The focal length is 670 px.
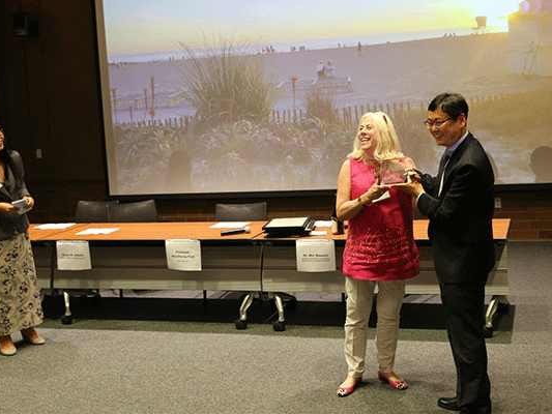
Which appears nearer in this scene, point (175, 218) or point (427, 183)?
point (427, 183)

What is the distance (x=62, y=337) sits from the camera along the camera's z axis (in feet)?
14.7

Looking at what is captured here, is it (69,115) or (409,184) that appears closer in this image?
(409,184)

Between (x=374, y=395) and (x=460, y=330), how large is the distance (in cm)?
68

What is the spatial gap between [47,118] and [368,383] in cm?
623

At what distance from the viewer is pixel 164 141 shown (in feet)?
26.2

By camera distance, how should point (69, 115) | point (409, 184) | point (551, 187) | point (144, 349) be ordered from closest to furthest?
point (409, 184) < point (144, 349) < point (551, 187) < point (69, 115)

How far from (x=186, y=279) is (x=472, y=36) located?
428 cm

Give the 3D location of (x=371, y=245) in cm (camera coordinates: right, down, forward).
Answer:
(45, 18, 319)

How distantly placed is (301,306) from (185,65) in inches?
154

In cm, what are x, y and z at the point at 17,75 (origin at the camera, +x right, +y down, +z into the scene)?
(-323, -165, 834)

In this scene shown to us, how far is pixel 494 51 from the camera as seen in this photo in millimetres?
7052

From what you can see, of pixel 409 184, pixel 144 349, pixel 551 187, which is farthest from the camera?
pixel 551 187

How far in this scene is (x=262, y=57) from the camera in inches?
300

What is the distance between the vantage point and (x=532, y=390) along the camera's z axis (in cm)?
333

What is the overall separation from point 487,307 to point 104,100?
5.39 m

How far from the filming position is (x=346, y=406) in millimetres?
3204

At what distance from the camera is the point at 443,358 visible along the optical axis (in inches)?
150

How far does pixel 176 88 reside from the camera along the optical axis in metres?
7.89

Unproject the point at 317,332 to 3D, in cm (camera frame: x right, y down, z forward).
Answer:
(27, 82, 438)

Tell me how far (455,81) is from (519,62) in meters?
0.67

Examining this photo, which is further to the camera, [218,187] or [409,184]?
[218,187]

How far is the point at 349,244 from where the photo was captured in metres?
3.27
